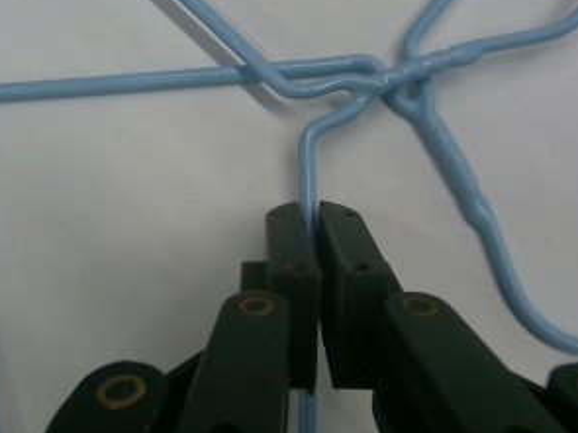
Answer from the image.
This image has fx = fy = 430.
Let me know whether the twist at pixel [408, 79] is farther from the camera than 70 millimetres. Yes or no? yes
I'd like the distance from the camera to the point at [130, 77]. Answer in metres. Roughly 0.116 metres from the viewpoint.
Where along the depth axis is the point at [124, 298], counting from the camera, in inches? Roughly 4.3 inches.
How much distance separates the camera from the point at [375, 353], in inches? Around 2.9 inches.
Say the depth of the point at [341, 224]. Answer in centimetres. I'd estimate 8.8 centimetres.
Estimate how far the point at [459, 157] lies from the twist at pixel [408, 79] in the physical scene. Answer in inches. Somewhere around 1.0 inches.
